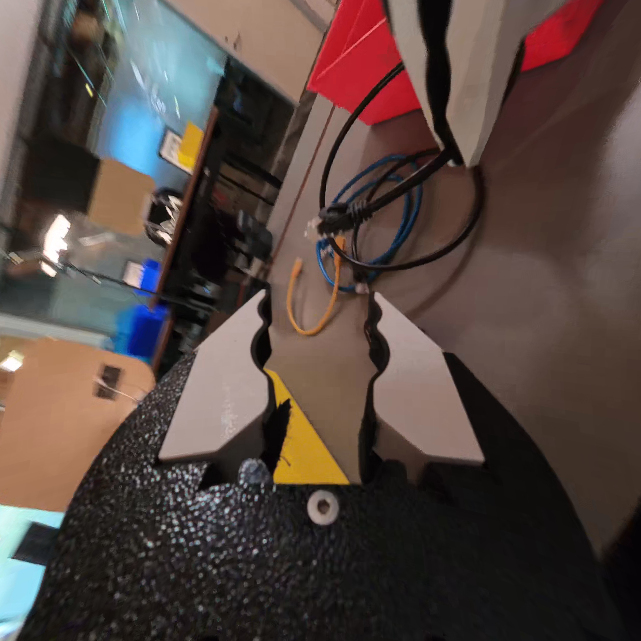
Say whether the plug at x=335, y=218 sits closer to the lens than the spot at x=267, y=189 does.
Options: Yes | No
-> Yes
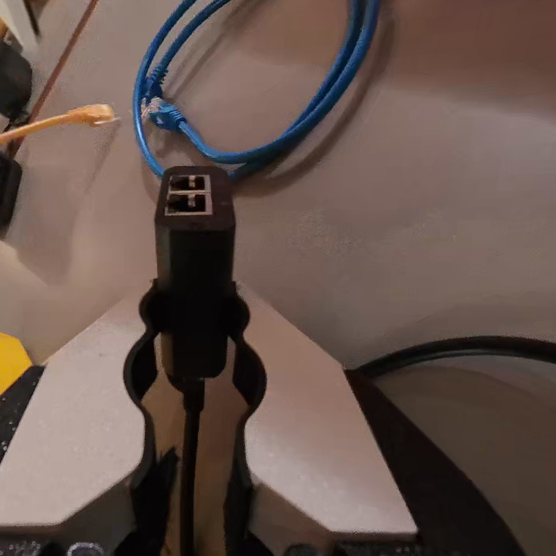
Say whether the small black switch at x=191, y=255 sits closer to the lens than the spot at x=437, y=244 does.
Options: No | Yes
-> Yes
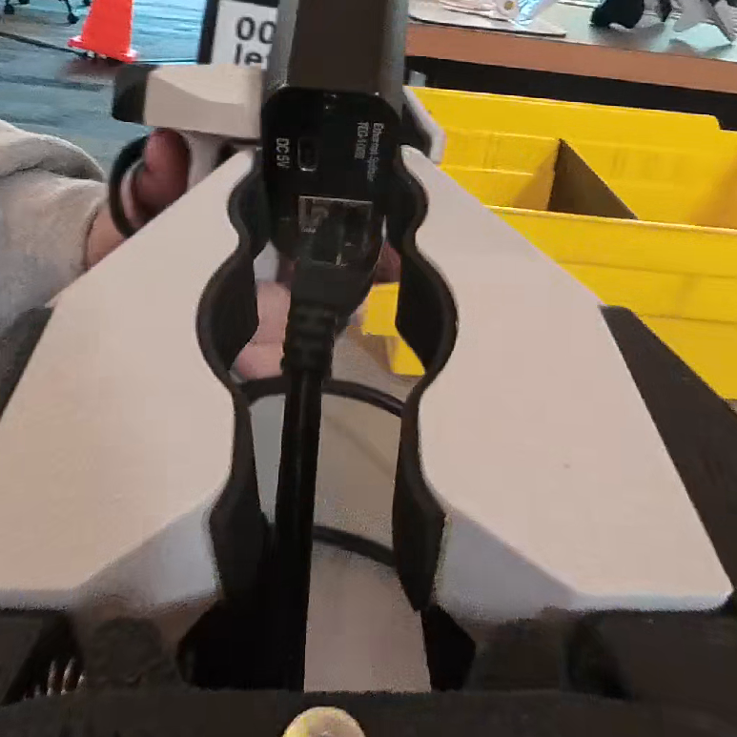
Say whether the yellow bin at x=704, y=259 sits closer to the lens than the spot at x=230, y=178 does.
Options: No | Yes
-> No
